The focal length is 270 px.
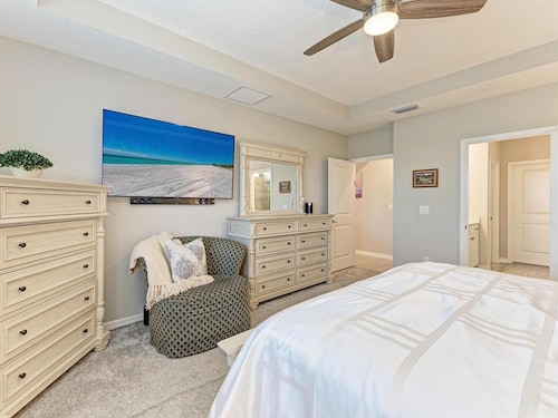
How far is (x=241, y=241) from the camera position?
3.24 m

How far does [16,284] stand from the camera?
1475mm

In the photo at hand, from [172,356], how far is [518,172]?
6578 millimetres

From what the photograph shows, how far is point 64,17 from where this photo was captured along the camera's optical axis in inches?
70.2

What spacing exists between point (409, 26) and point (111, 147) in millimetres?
2887

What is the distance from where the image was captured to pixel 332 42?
206 centimetres

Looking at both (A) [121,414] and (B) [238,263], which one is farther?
(B) [238,263]

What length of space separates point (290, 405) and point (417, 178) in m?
3.85

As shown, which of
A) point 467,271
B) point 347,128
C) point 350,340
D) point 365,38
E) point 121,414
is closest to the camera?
point 350,340

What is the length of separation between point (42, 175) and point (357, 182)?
19.2 ft

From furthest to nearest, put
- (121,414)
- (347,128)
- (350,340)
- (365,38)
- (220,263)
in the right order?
(347,128)
(220,263)
(365,38)
(121,414)
(350,340)

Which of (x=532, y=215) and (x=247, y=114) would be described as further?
(x=532, y=215)

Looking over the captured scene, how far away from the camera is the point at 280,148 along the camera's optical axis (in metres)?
3.95

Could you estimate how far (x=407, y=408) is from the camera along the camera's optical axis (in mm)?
789

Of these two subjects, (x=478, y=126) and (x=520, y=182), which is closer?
(x=478, y=126)

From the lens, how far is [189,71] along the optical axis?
8.47 feet

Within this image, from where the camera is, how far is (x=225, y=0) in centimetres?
194

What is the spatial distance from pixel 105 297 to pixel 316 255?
263 centimetres

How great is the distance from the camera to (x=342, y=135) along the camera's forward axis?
512 centimetres

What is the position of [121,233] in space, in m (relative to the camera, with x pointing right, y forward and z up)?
(-1.58, 2.62, -0.24)

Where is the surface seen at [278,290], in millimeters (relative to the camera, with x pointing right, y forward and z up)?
(-18, 3448, -1024)

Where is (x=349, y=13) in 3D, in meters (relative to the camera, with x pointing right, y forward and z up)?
(0.56, 2.12, 1.56)

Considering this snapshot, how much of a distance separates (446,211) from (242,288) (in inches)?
121
